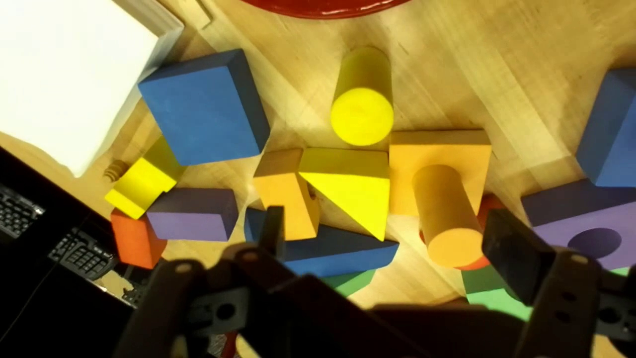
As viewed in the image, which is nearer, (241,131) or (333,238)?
(241,131)

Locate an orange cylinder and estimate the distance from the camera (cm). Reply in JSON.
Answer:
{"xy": [455, 246], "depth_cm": 24.3}

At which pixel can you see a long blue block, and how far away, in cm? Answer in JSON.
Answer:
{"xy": [343, 261], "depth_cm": 36.5}

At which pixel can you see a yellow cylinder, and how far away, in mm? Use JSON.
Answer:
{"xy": [362, 115], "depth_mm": 215}

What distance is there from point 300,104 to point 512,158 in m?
0.182

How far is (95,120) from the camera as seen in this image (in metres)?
0.293

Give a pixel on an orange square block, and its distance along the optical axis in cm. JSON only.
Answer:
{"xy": [403, 174], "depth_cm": 30.0}

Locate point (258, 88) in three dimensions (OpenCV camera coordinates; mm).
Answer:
(-49, -74, 296)

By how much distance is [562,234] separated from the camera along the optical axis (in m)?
0.298

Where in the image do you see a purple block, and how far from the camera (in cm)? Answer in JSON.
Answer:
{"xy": [192, 226], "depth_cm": 35.1}

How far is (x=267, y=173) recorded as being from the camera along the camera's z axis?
0.303 m

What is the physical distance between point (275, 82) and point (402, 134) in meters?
0.112

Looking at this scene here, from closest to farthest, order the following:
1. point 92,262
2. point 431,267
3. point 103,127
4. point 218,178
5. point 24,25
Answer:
point 24,25
point 103,127
point 218,178
point 431,267
point 92,262

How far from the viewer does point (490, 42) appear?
0.825 feet

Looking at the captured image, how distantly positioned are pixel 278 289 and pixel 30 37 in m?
0.286

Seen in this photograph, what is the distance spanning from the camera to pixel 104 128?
0.296 meters

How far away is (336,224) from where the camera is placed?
38.0 cm

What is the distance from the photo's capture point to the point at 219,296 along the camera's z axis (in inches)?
4.29

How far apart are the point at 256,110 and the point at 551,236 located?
0.861 feet

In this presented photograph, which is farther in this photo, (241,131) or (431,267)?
(431,267)

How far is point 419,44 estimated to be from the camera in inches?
10.18

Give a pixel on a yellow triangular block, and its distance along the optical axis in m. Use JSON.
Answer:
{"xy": [359, 196], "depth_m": 0.300}

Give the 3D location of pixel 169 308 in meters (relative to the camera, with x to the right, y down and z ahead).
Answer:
(-0.037, 0.032, 0.089)
